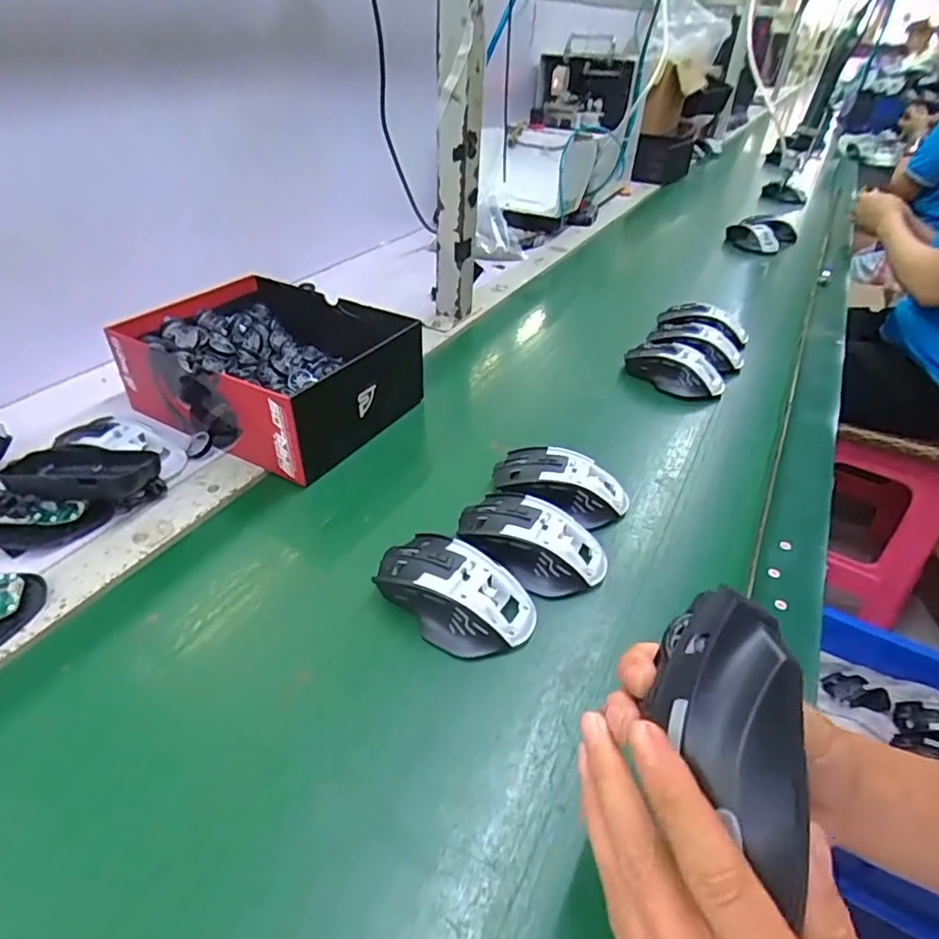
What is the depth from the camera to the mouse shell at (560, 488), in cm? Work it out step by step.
Edge pixels: (499, 461), (626, 513)
True size across the view ≈ 11.7 cm
Size in pixels = √((626 − 499)² + (513 − 461)²) = 137 px
Focal length ≈ 590 px
Distance = focal length × true size ÷ size in pixels = 590 × 11.7 ÷ 137 = 50.4 cm
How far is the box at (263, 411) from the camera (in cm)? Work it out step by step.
Edge pixels: (106, 327), (403, 415)
True size across the view ≈ 31.4 cm
Size in pixels = √((403 − 106)² + (415 − 327)²) = 310 px
Distance = focal length × true size ÷ size in pixels = 590 × 31.4 ÷ 310 = 59.8 cm
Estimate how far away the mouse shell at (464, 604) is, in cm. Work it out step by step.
Edge pixels: (403, 543), (510, 650)
True size across the view ≈ 10.5 cm
Size in pixels = √((510 − 403)² + (650 − 543)²) = 151 px
Distance = focal length × true size ÷ size in pixels = 590 × 10.5 ÷ 151 = 41.0 cm
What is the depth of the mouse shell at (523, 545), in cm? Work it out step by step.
Edge pixels: (481, 500), (593, 588)
True size across the view ≈ 10.8 cm
Size in pixels = √((593 − 481)² + (588 − 500)²) = 142 px
Distance = focal length × true size ÷ size in pixels = 590 × 10.8 ÷ 142 = 44.9 cm
